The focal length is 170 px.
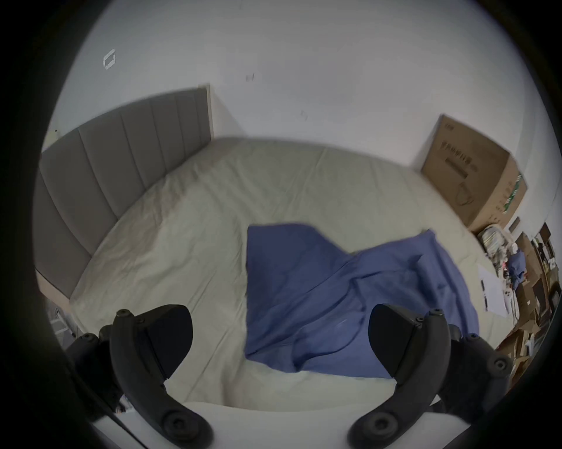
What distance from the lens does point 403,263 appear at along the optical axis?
338 mm

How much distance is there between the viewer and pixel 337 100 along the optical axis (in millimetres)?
736

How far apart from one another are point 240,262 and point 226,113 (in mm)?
990

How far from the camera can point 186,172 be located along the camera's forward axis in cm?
56.4

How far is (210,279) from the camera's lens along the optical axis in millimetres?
288

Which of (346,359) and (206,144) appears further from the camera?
(206,144)

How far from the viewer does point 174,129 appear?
568 millimetres

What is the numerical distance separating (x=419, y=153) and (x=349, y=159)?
0.646m

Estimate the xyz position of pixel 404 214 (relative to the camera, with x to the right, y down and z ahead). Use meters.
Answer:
(0.430, -0.036, 0.478)

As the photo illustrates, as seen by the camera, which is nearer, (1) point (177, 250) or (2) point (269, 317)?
(2) point (269, 317)

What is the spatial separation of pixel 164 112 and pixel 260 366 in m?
0.866

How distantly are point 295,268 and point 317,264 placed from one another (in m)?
0.047

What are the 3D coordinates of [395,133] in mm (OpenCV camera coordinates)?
(726, -581, 785)

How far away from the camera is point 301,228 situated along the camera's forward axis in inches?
15.22

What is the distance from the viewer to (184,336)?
0.216 feet

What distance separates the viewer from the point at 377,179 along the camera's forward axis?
639 mm

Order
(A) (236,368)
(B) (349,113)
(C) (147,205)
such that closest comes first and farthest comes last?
(A) (236,368) → (C) (147,205) → (B) (349,113)

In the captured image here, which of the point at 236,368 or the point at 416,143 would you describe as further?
the point at 416,143

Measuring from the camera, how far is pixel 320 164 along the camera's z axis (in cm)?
67.1

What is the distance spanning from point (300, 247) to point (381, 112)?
3.219 feet

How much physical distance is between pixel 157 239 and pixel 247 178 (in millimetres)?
342

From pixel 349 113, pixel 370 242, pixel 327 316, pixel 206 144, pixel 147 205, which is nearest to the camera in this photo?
pixel 327 316

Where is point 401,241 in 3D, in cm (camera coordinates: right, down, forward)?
(33.9, 4.6, 38.8)
